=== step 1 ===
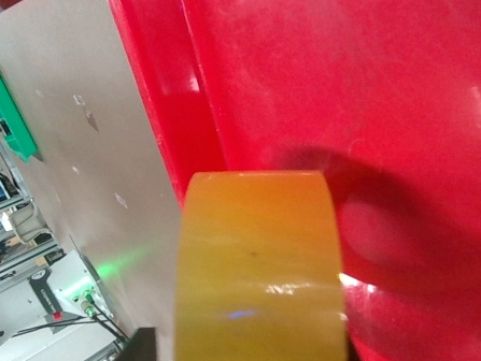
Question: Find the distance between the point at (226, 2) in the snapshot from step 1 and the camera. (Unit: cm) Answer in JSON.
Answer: {"estimate_cm": 19.1}

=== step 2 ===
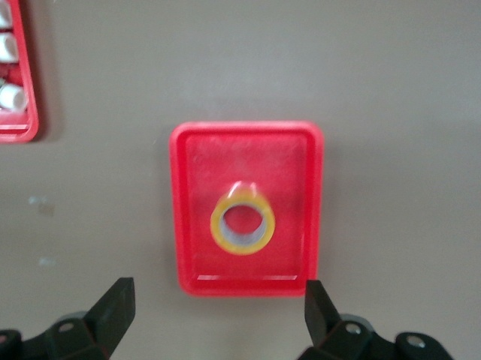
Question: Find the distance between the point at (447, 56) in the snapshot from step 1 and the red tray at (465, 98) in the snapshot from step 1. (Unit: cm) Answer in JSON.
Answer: {"estimate_cm": 1.3}

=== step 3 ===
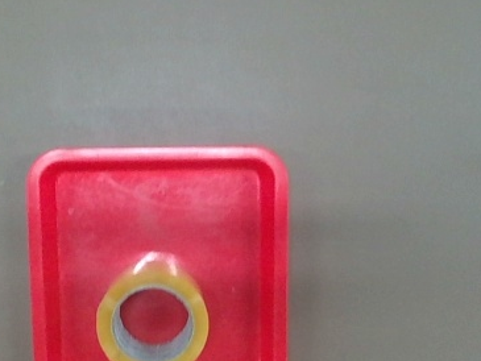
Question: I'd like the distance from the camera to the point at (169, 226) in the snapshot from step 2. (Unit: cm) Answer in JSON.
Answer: {"estimate_cm": 56.3}

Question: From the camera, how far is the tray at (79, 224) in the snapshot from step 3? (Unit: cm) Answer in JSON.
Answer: {"estimate_cm": 52.7}

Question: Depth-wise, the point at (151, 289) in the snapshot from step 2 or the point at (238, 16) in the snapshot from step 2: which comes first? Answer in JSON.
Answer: {"estimate": "point at (238, 16) in the snapshot from step 2"}

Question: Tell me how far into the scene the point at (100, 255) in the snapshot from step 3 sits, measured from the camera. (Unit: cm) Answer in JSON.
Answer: {"estimate_cm": 53.2}

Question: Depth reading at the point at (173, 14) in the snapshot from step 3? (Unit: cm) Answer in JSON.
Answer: {"estimate_cm": 53.1}

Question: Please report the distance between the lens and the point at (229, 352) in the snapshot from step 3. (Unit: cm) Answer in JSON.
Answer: {"estimate_cm": 55.5}

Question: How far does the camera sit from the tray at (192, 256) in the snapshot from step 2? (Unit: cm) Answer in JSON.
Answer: {"estimate_cm": 57.4}

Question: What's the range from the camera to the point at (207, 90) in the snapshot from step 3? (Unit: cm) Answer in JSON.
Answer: {"estimate_cm": 53.9}

